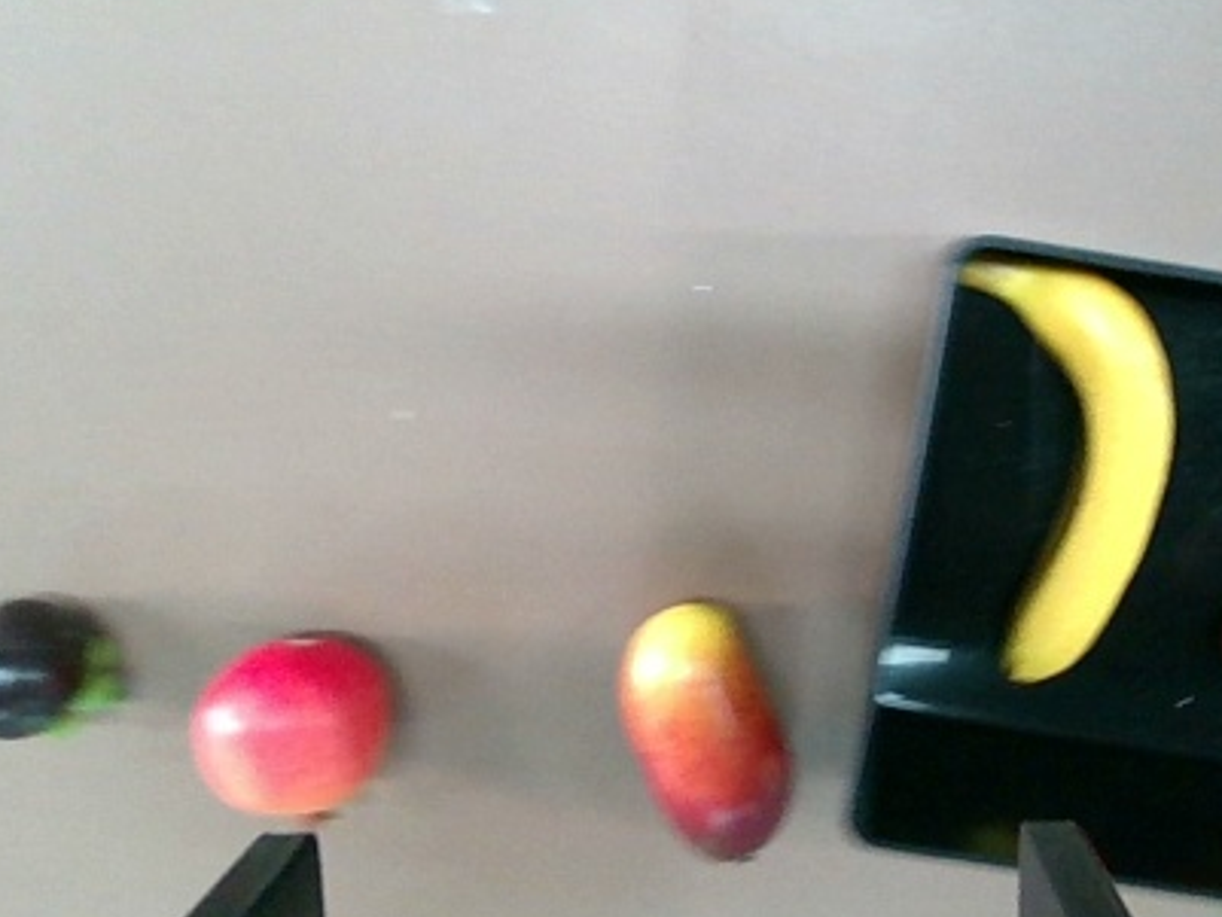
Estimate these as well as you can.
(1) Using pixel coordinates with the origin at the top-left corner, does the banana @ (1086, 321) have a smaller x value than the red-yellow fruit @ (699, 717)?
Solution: No
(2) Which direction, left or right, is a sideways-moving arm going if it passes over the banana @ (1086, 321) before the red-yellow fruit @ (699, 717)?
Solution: Left
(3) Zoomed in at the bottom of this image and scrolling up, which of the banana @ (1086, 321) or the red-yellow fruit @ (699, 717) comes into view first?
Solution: The red-yellow fruit
